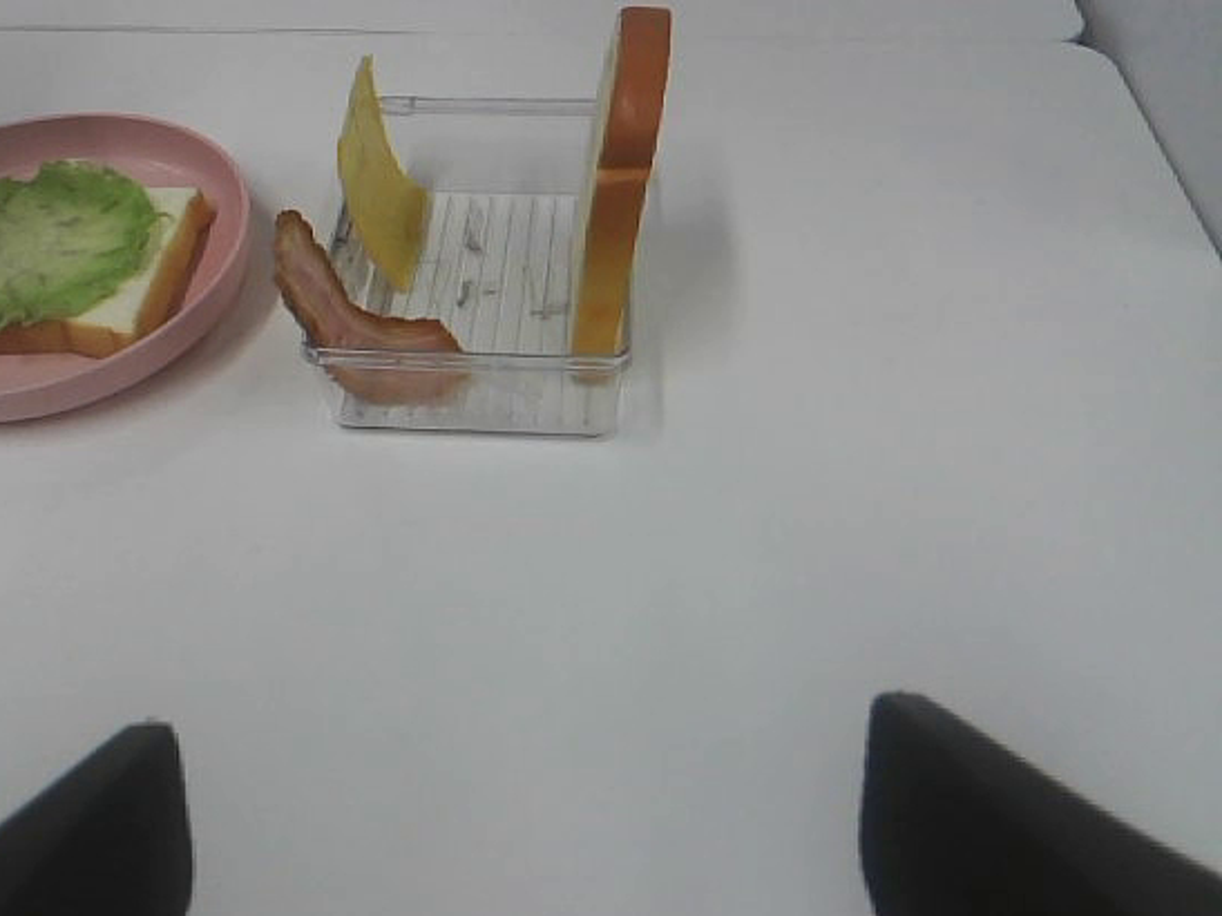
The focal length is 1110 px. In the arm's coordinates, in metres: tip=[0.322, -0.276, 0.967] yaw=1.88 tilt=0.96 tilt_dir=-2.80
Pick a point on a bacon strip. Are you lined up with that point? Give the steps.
Bacon strip: pixel (307, 278)
Going straight down, the gripper lands: below the picture
Error right in the picture: about -0.080 m
Error up in the picture: about 0.278 m
Picture right, in the arm's axes = (cos(yaw), sin(yaw)) = (cos(1.88), sin(1.88)) = (-0.304, 0.953)
Picture up, in the arm's axes = (-sin(yaw), cos(yaw)) = (-0.953, -0.304)
Move = error right * picture right + error up * picture up = -0.080 * (-0.304, 0.953) + 0.278 * (-0.953, -0.304) = (-0.241, -0.161) m
New position = tip + move = (0.322, -0.276) + (-0.241, -0.161) = (0.081, -0.437) m
Length of the move = sqrt((-0.241)^2 + (-0.161)^2) = 0.290 m
Lined up (within 0.02 m)? 0.290 >= 0.02, so no
